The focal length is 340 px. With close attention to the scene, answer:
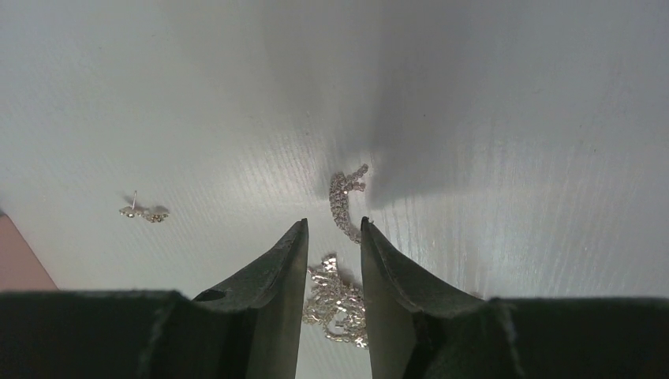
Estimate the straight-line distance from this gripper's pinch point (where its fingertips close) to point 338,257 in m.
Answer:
0.033

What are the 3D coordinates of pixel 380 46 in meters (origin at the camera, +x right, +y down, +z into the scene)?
(0.015, -0.048, 0.115)

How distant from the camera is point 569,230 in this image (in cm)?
14.1

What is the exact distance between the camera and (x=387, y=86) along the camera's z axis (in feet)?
0.401

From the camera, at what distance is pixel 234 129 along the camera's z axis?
0.477ft

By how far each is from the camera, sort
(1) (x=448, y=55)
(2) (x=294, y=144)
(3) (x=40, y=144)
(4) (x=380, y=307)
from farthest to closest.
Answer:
1. (3) (x=40, y=144)
2. (2) (x=294, y=144)
3. (1) (x=448, y=55)
4. (4) (x=380, y=307)

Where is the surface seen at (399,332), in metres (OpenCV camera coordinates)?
(0.011, 0.026, 0.061)

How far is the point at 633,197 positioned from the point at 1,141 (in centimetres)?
29.5

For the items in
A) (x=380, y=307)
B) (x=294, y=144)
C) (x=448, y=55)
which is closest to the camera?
(x=380, y=307)

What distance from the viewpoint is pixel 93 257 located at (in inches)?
8.80

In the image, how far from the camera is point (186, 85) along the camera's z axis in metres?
0.138

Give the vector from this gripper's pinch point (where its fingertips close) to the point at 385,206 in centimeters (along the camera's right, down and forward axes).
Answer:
(2.3, -0.9, 0.3)

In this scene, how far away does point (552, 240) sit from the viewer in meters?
0.146

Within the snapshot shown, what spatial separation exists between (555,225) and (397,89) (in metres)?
0.088

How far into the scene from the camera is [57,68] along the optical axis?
0.145 meters

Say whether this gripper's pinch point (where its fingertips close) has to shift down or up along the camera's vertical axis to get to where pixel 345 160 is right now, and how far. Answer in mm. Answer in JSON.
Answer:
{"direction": "up", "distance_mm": 29}

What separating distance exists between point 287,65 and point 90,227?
0.556 ft

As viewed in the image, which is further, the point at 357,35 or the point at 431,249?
the point at 431,249

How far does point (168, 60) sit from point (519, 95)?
131 millimetres

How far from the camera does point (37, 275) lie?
24.3 cm

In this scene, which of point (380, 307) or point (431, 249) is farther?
point (431, 249)

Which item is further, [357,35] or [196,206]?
[196,206]

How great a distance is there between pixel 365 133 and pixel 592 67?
0.077 metres

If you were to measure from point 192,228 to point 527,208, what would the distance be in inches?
6.54

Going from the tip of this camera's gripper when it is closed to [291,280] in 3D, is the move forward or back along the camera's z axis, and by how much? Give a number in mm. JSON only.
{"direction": "back", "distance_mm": 58}

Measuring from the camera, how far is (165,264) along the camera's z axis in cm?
21.1

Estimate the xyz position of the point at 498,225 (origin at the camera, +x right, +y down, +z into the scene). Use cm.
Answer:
(7.0, 1.5, 14.7)
